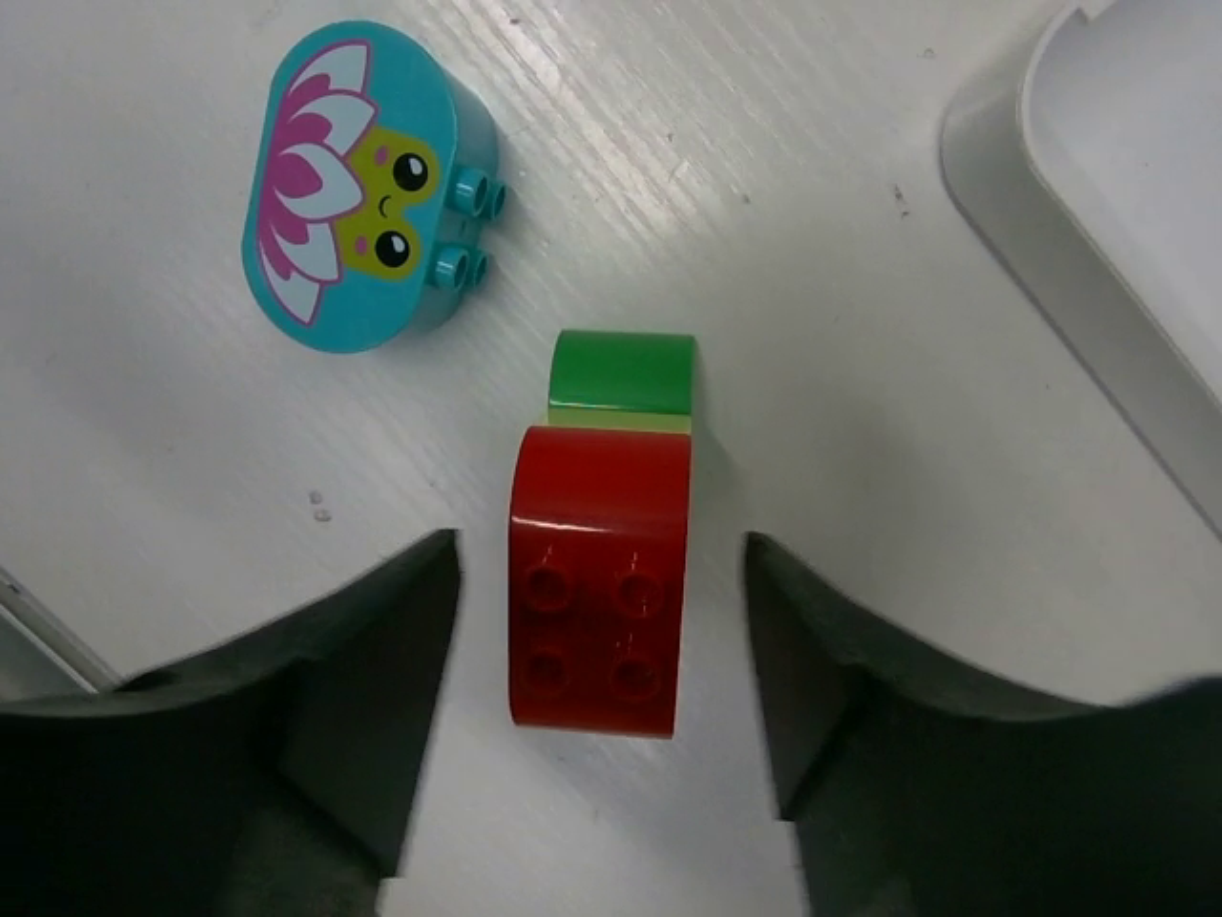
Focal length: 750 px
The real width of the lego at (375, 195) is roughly 0.048 m.
